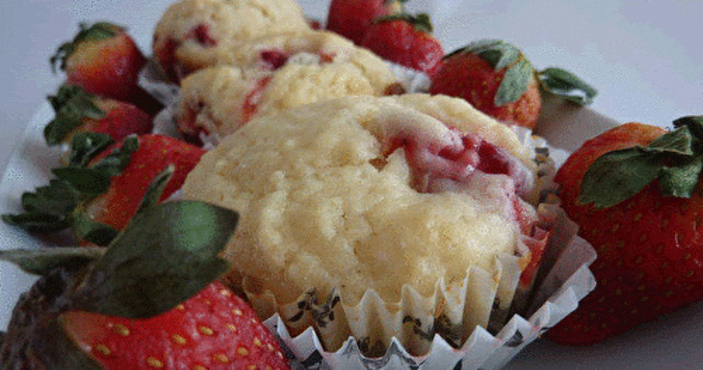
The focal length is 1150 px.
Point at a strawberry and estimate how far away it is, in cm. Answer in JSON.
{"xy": [505, 82], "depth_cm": 28.3}
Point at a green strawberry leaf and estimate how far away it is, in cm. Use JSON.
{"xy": [159, 259], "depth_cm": 18.1}
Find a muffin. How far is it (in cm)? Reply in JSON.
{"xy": [374, 215], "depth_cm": 22.0}
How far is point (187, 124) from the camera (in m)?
0.304
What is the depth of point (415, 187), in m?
0.227
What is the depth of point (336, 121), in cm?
23.7
